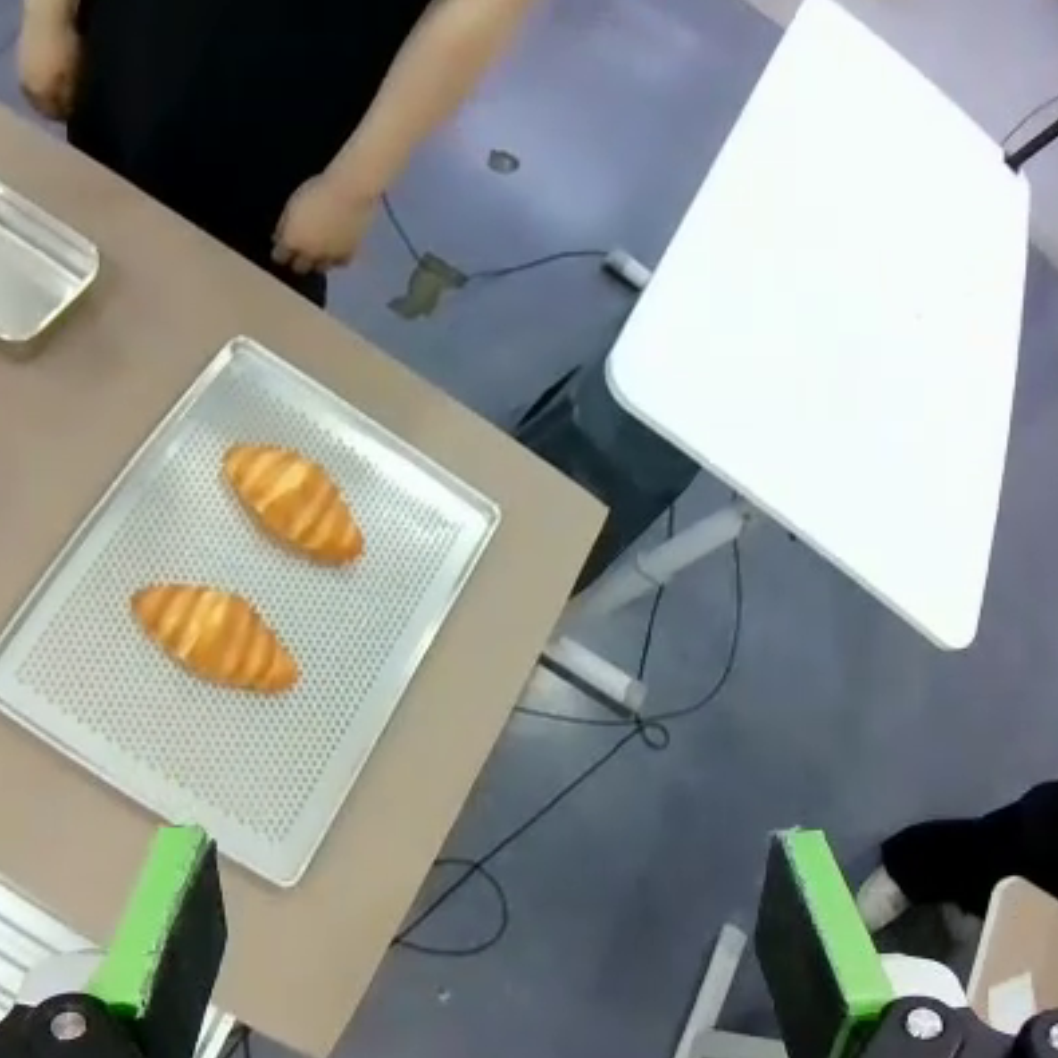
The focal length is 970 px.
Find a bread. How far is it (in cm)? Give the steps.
Location: (212, 630)
Edges: (164, 585), (272, 693)
Apparent size = sqrt((272 - 164)^2 + (693 - 585)^2) = 153 px
Actual size ≈ 12.4 cm
Distance from the camera = focal length * actual size / apparent size = 970 * 12.4 / 153 = 78.6 cm
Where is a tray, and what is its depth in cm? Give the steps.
Location: (261, 770)
Edges: (98, 506), (395, 704)
Apparent size = sqrt((395 - 98)^2 + (704 - 506)^2) = 357 px
Actual size ≈ 30.7 cm
Distance from the camera = focal length * actual size / apparent size = 970 * 30.7 / 357 = 83.4 cm
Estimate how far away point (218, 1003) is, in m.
0.69
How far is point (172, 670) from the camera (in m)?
0.77
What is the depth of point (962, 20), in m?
3.93
